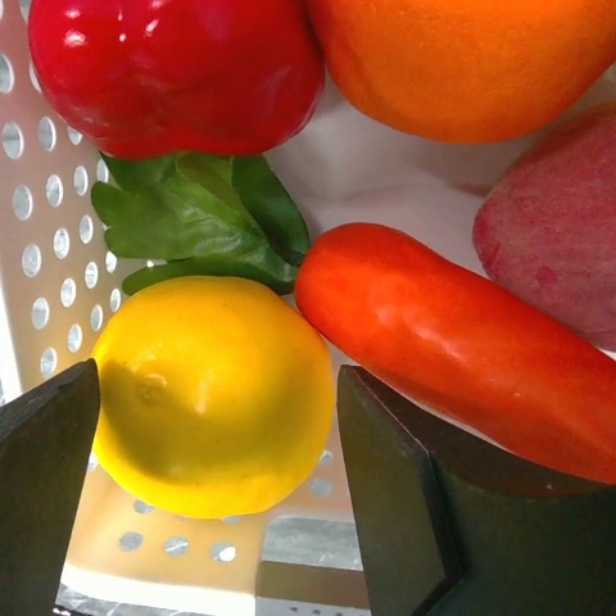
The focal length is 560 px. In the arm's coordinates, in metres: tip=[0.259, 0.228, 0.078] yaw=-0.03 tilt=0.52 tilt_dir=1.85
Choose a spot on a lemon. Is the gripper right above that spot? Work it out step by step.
Lemon: pixel (217, 388)
Going straight down, the gripper lands at: (219, 375)
Offset right in the picture: about 0.001 m
Offset up in the picture: about 0.000 m
Picture right, in the arm's axes = (cos(yaw), sin(yaw)) = (cos(-0.03), sin(-0.03)) = (1.000, -0.030)
Picture up, in the arm's axes = (-sin(yaw), cos(yaw)) = (0.030, 1.000)
Move = offset right * picture right + offset up * picture up = 0.001 * (1.000, -0.030) + 0.000 * (0.030, 1.000) = (0.001, 0.000) m
New position = tip + move = (0.259, 0.228) + (0.001, 0.000) = (0.260, 0.228) m
Length of the move = sqrt(0.001^2 + 0.000^2) = 0.001 m
Lined up (within 0.02 m)? 0.001 < 0.02, so yes
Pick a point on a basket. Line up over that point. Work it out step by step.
Basket: pixel (361, 172)
Going straight down, the gripper lands at: (219, 375)
Offset right in the picture: about 0.035 m
Offset up in the picture: about 0.045 m
Picture right, in the arm's axes = (cos(yaw), sin(yaw)) = (cos(-0.03), sin(-0.03)) = (1.000, -0.030)
Picture up, in the arm's axes = (-sin(yaw), cos(yaw)) = (0.030, 1.000)
Move = offset right * picture right + offset up * picture up = 0.035 * (1.000, -0.030) + 0.045 * (0.030, 1.000) = (0.036, 0.044) m
New position = tip + move = (0.259, 0.228) + (0.036, 0.044) = (0.295, 0.272) m
Length of the move = sqrt(0.036^2 + 0.044^2) = 0.057 m
Lined up already (within 0.02 m)? 0.057 >= 0.02, so no
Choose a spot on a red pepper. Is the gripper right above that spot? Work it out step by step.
Red pepper: pixel (172, 76)
Going straight down, the gripper lands at: (219, 375)
Offset right in the picture: about -0.005 m
Offset up in the picture: about 0.074 m
Picture right, in the arm's axes = (cos(yaw), sin(yaw)) = (cos(-0.03), sin(-0.03)) = (1.000, -0.030)
Picture up, in the arm's axes = (-sin(yaw), cos(yaw)) = (0.030, 1.000)
Move = offset right * picture right + offset up * picture up = -0.005 * (1.000, -0.030) + 0.074 * (0.030, 1.000) = (-0.003, 0.074) m
New position = tip + move = (0.259, 0.228) + (-0.003, 0.074) = (0.256, 0.302) m
Length of the move = sqrt((-0.003)^2 + 0.074^2) = 0.074 m
Lined up (within 0.02 m)? 0.074 >= 0.02, so no
